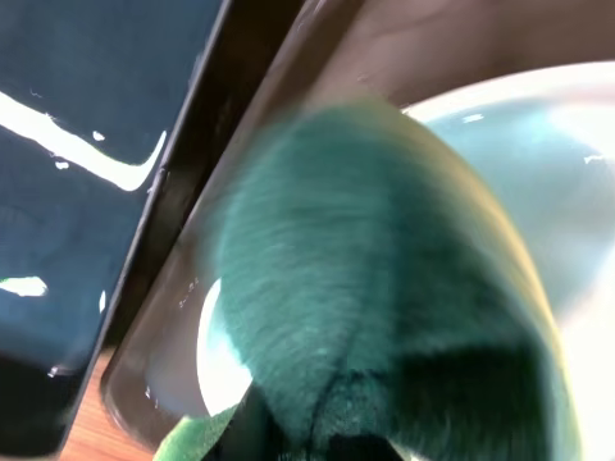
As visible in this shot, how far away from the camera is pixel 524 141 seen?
0.405 feet

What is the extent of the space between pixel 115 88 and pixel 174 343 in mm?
106

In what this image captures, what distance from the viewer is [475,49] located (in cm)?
11.1

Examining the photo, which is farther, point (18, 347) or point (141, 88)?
point (18, 347)

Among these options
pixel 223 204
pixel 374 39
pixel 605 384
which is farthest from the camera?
pixel 605 384

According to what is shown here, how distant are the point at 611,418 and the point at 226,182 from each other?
0.667 ft

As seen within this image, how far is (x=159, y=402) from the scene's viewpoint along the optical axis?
201 mm

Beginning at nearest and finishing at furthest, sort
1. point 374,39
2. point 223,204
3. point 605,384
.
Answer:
point 374,39, point 223,204, point 605,384

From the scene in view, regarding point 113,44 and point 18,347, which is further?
point 18,347

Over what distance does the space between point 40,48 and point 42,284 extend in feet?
0.301

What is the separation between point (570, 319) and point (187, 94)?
0.159m

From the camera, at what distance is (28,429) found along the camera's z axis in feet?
0.550

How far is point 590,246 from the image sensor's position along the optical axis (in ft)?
0.465

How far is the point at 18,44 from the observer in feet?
0.382

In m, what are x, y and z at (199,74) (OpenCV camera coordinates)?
(-0.031, -0.044, 0.118)

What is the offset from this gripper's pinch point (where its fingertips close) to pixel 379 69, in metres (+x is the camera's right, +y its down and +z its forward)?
(0.021, -0.078, 0.020)

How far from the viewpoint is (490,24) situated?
0.108 m

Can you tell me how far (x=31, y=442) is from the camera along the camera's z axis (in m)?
0.164

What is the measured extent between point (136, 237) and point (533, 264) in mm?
141

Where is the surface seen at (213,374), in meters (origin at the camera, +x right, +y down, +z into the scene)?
(-0.042, 0.065, 0.186)

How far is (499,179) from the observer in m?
0.131

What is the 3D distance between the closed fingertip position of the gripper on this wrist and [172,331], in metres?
0.097

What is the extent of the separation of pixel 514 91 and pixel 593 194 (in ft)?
0.152

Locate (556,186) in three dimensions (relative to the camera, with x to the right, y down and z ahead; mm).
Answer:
(79, -14, 131)

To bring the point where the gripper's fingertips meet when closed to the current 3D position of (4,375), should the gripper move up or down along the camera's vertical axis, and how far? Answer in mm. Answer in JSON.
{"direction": "down", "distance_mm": 29}

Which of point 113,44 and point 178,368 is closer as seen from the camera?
point 113,44

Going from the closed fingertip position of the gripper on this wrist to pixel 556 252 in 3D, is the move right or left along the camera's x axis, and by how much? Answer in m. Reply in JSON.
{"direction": "right", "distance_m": 0.088}
